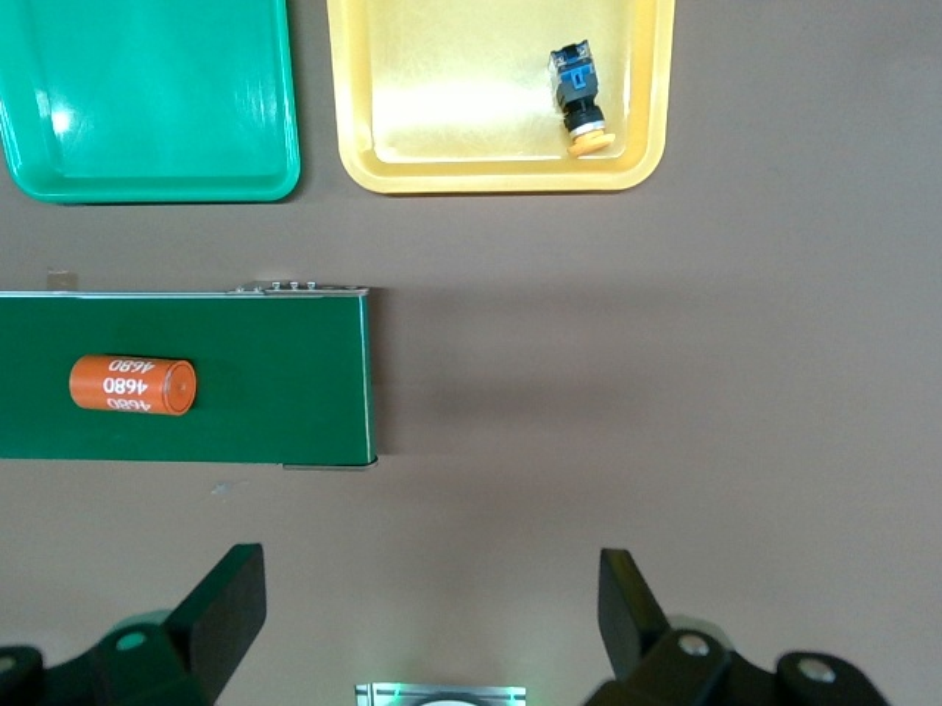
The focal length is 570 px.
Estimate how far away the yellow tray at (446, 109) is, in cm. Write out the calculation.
Actual size ≈ 26.4 cm
Opposite edges: (336, 96), (667, 96)
Size in the image = 667 - 336 = 331 px
Depth = focal length * actual size / size in the image = 570 * 26.4 / 331 = 45.5 cm
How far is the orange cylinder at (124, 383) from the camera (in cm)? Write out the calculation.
Actual size ≈ 9.8 cm
Opposite edges: (69, 379), (194, 389)
Size in the image = sqrt((194 - 69)^2 + (389 - 379)^2) = 125 px
Depth = focal length * actual size / size in the image = 570 * 9.8 / 125 = 44.7 cm
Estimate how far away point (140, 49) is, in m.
0.474
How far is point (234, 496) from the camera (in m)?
0.595
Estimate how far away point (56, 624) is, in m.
0.654
